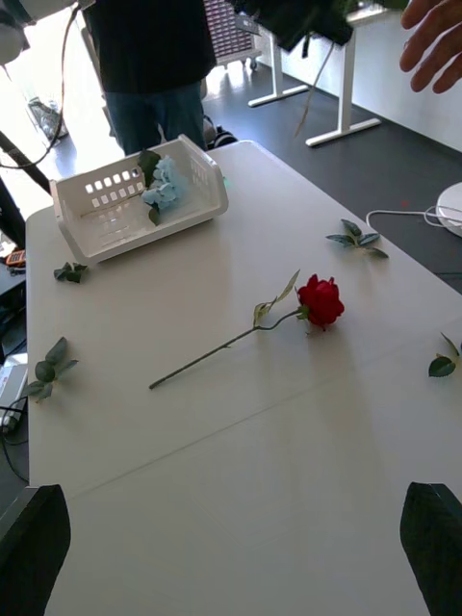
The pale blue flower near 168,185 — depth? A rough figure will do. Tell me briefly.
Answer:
Depth: 36 inches.
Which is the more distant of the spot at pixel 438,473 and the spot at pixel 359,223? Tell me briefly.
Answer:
The spot at pixel 359,223, I'd say.
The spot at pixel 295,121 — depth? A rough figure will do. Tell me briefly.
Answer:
123 inches from the camera.
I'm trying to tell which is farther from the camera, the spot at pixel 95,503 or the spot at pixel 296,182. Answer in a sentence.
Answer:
The more distant is the spot at pixel 296,182.
